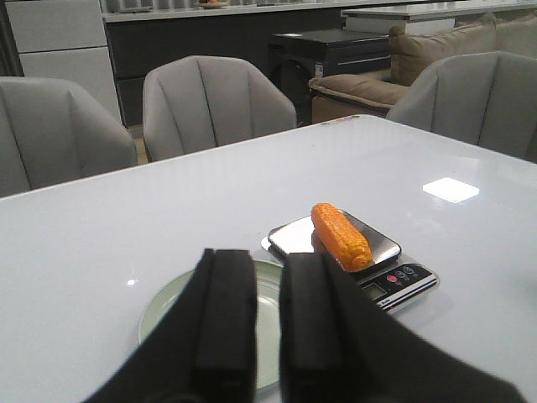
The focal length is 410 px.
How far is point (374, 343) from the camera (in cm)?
7.1
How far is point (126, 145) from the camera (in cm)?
107.2
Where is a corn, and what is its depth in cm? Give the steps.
Position in the image: (340, 237)
Endpoints: (326, 248), (352, 225)
Apparent size = √((352 - 326)² + (248 - 225)²) = 35 px
Physical size ≈ 4.3 cm
Depth = focal length × physical size / apparent size = 410 × 4.3 / 35 = 50.4 cm
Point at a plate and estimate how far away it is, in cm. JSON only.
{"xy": [267, 272], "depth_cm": 52.6}
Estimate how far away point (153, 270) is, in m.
0.572
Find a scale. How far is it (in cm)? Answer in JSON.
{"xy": [390, 281], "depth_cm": 49.8}
